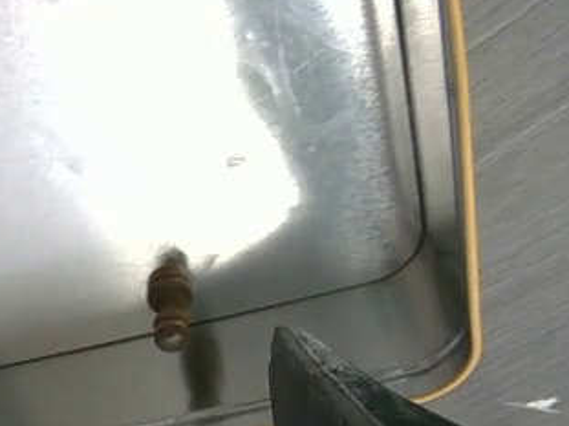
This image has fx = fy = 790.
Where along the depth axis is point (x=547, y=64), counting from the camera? 0.241 m
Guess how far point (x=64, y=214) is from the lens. 0.246 m
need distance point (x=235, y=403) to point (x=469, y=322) 0.073 m
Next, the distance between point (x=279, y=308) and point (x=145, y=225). 0.059 m
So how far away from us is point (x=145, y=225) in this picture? 0.253 m
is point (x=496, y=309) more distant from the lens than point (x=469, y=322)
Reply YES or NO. YES
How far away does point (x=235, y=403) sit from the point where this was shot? 0.246 m
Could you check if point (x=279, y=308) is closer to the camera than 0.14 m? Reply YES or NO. NO
